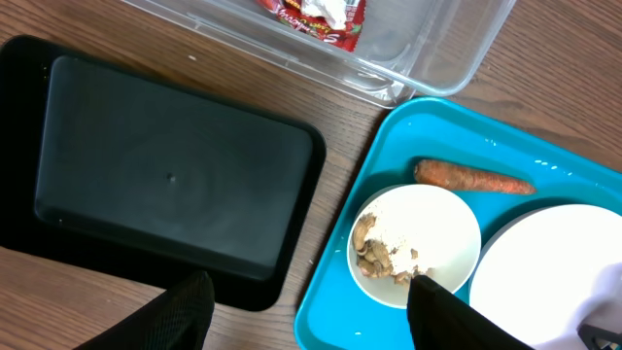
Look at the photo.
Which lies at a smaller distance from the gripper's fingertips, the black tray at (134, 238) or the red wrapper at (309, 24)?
The red wrapper.

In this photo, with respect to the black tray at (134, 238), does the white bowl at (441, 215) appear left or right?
Right.

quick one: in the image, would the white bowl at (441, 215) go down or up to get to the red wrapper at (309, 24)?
Up.

